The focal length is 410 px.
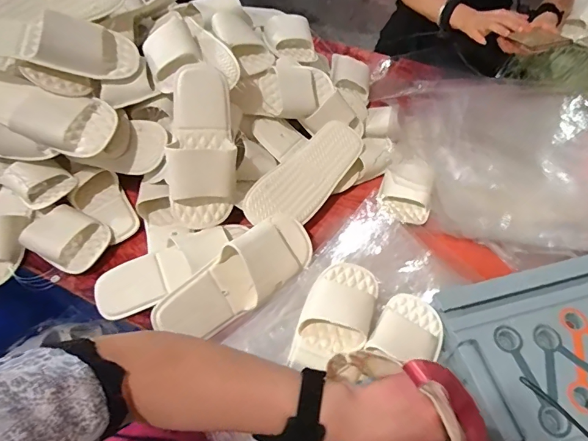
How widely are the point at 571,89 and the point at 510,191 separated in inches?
18.07

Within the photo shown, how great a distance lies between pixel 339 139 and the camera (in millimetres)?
821

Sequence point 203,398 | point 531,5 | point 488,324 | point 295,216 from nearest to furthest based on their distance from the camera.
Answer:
point 203,398 < point 488,324 < point 295,216 < point 531,5

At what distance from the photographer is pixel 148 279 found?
0.716 m

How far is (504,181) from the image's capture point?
29.64 inches

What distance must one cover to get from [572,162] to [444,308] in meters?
0.454

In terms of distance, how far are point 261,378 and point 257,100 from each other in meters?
0.589

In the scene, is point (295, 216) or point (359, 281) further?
point (295, 216)

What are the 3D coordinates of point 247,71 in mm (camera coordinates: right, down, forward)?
(-94, -307, 854)

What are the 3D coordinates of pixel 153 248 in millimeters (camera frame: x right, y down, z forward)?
(-254, 50, 763)

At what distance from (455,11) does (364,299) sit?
29.43 inches

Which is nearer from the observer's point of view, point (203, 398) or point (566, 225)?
point (203, 398)

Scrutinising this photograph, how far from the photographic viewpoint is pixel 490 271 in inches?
28.11

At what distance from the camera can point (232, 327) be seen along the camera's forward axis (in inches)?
26.19

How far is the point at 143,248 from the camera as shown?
0.788 meters

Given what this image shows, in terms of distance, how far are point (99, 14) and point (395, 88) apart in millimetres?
678

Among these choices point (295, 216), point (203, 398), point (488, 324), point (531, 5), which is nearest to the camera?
point (203, 398)

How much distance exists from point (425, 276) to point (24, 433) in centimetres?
57.1

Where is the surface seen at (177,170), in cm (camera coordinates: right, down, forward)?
(-20.4, -8.8, 74.1)

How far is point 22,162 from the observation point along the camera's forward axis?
0.802 m

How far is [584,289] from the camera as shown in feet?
2.079

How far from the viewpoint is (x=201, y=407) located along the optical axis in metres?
0.366
